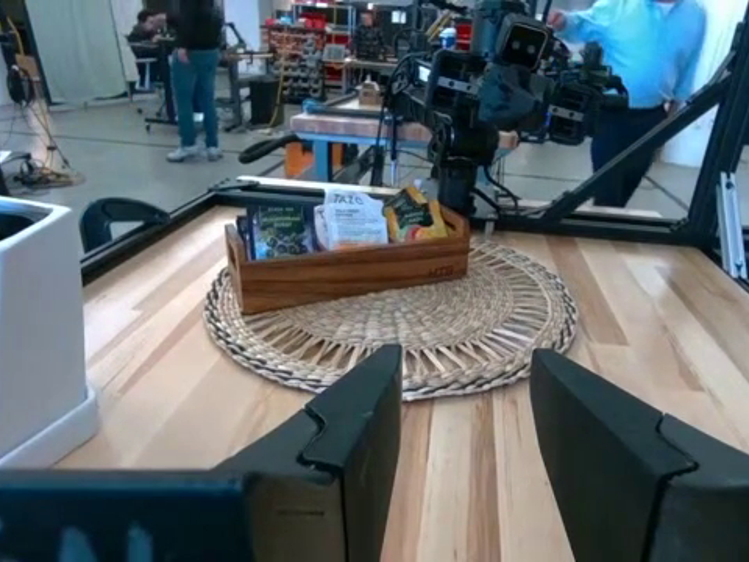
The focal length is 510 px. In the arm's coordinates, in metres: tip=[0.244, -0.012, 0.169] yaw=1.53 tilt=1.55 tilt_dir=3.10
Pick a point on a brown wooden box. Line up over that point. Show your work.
Brown wooden box: at (345, 267)
Spot straight below the gripper: below the image
Gap right in the image ≈ -0.088 m
Gap up in the image ≈ 0.382 m
Image right, in the arm's axes = (cos(yaw), sin(yaw)) = (cos(1.53), sin(1.53)) = (0.041, 0.999)
Image up, in the arm's axes = (-sin(yaw), cos(yaw)) = (-0.999, 0.041)
Move = gap right × image right + gap up × image up = -0.088 × (0.041, 0.999) + 0.382 × (-0.999, 0.041) = (-0.385, -0.072) m
Target = tip + move = (0.244, -0.012) + (-0.385, -0.072) = (-0.141, -0.084) m
Length of the move = √((-0.385)² + (-0.072)²) = 0.392 m
Lined up to begin with (within 0.02 m)? 0.392 ≥ 0.02, so no
